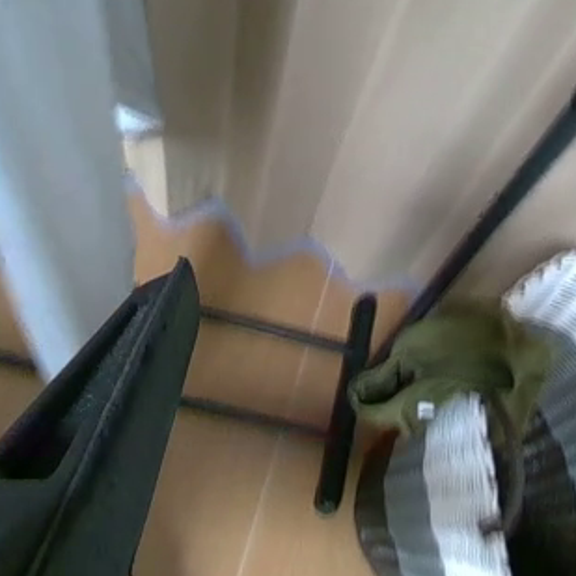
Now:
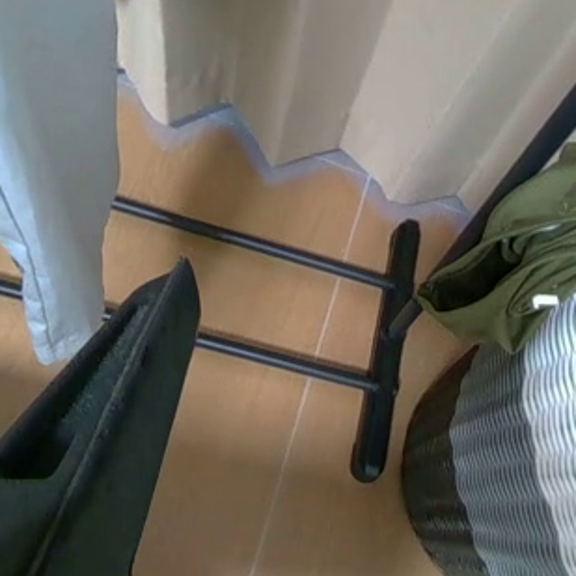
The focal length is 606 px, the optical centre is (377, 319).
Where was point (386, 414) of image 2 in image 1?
[343, 461]
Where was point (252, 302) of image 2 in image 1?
[235, 369]
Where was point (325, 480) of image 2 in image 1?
[293, 514]
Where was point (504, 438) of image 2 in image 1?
[413, 493]
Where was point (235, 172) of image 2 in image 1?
[222, 259]
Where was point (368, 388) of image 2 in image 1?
[328, 440]
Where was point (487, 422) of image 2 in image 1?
[405, 480]
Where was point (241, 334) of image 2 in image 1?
[226, 396]
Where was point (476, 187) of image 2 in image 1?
[422, 268]
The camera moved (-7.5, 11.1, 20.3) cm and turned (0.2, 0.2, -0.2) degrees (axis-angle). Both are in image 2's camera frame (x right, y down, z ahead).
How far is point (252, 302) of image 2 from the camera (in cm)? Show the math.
Match in image 1: (235, 369)
Lens distortion: small
Corrected for the turn = (235, 369) rotated by (-0.2, -0.2, 0.2) degrees = (233, 371)
Shift in y = 371 - 302 = 69 px
Pixels from centre = 371 - 319 = 52 px
Depth = (focal length · move down - pixels from centre · move ahead) / shift = (606 · 11.1 - 52 · 20.3) / 69 = (6726.6 - 1055.6) / 69 = 5671 / 69 = 82.2 cm
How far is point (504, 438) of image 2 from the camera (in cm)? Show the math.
Match in image 1: (413, 493)
Lens distortion: small
Corrected for the turn = (413, 493) rotated by (-0.2, -0.2, 0.2) degrees = (410, 495)
Shift in x = 410 - 504 = -94 px
Pixels from centre = 410 - 377 = 33 px
Depth = (focal length · move right - pixels from centre · move ahead) / shift = (606 · (-7.5) - 33 · 20.3) / (-94) = (-4545 - 669.9) / (-94) = -5214.9 / (-94) = 55.5 cm
